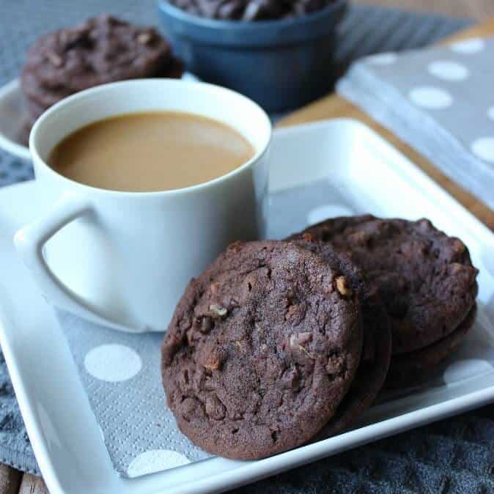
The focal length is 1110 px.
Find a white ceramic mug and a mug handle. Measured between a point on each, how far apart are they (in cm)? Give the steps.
White ceramic mug: pixel (138, 226), depth ≈ 38.7 cm
Mug handle: pixel (40, 267), depth ≈ 38.4 cm
Difference across the image ≈ 3.6 cm
Depth difference = 38.7 − 38.4 = 0.3 cm
Total distance = √(difference across the image² + depth difference²) = √(3.6² + 0.3²) = 3.6 cm
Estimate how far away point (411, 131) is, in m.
0.548
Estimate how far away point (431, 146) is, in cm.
53.6
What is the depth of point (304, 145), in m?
0.511
